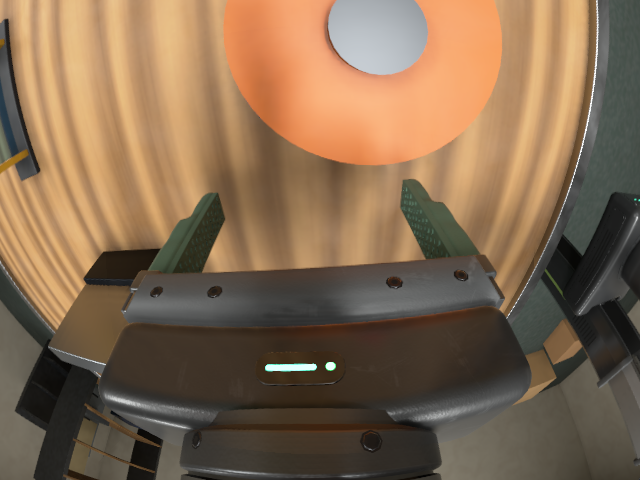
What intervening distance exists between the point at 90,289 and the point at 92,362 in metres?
0.101

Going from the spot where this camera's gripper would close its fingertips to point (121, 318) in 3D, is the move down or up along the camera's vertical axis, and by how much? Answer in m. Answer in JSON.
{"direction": "down", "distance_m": 0.094}

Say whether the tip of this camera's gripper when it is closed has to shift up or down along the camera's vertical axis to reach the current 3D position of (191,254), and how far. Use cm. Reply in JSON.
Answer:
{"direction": "down", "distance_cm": 3.2}

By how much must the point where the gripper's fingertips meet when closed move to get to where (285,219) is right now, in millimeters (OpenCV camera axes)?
(-25, 7, 79)

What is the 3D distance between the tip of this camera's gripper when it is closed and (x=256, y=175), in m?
0.075

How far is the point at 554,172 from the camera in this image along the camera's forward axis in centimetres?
20.5

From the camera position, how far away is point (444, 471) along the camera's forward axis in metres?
3.093

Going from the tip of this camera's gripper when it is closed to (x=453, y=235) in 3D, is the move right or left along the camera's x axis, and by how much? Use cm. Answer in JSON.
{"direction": "right", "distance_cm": 6.3}

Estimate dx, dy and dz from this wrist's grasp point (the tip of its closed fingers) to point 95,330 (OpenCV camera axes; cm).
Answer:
(-19.5, 10.6, 1.5)

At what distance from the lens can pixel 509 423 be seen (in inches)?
137.18

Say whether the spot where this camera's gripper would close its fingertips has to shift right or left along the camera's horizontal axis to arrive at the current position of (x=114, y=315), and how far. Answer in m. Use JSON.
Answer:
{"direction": "left", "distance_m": 0.181}

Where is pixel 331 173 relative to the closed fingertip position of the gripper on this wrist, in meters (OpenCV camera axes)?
(0.015, -0.028, 0.053)

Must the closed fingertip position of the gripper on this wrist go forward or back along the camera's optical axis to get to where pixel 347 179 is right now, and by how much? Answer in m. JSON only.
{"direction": "forward", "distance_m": 0.056}

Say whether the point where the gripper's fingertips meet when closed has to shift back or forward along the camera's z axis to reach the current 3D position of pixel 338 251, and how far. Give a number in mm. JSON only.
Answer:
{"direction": "forward", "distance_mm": 101}

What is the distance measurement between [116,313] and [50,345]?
0.090 metres

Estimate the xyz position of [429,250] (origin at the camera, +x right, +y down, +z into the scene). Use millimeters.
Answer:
(51, 5, 121)

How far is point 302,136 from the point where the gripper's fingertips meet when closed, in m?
0.037

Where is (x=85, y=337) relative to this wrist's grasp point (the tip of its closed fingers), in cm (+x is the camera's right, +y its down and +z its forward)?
(-20.4, 11.2, 0.7)

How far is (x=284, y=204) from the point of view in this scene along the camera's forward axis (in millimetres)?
231

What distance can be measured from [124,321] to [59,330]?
91 millimetres
